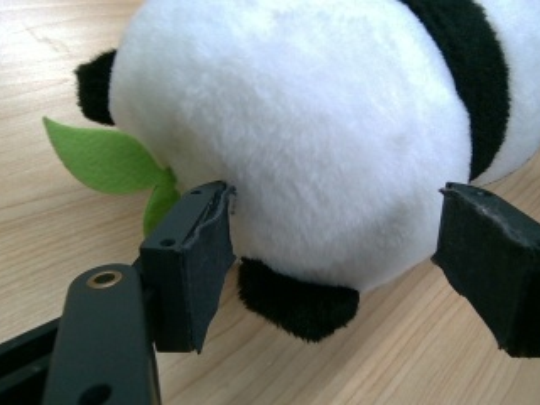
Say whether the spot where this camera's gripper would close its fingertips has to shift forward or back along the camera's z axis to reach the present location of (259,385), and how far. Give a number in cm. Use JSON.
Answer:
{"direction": "forward", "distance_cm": 3.5}

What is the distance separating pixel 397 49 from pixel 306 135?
0.044 meters

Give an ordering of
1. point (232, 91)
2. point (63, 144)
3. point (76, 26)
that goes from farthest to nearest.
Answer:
point (76, 26) → point (63, 144) → point (232, 91)

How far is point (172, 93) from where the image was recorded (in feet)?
0.382

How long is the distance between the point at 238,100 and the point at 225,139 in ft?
0.040

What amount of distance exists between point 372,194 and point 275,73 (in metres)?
0.047

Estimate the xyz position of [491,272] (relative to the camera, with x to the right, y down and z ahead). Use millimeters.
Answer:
(47, 15, 74)

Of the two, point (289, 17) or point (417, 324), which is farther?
point (417, 324)

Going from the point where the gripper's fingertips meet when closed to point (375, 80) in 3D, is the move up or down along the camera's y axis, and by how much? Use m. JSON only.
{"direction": "up", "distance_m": 0.041}

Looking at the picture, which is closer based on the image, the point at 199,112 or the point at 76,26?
the point at 199,112

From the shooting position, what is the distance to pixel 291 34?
0.365ft

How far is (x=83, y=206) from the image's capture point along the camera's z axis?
0.171 m

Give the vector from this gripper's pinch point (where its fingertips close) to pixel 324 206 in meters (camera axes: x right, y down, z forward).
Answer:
(-0.002, -0.001, 0.003)

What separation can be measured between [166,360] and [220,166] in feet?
0.264

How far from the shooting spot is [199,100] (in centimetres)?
11.3

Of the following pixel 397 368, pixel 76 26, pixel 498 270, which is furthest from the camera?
pixel 76 26

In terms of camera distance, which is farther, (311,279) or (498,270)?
(311,279)

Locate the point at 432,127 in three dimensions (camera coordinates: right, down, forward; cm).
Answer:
(5.5, -2.5, 11.9)

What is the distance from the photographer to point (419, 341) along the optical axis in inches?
6.87

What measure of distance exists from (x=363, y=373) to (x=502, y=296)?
104mm

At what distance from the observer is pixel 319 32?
112 millimetres

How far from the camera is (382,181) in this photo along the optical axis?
0.372 feet

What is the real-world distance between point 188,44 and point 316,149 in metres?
0.051

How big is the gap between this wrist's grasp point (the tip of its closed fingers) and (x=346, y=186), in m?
0.009

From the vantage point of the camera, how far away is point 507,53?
133 millimetres

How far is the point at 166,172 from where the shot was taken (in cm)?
13.1

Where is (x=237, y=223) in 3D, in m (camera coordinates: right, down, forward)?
(-0.010, 0.007, 0.120)
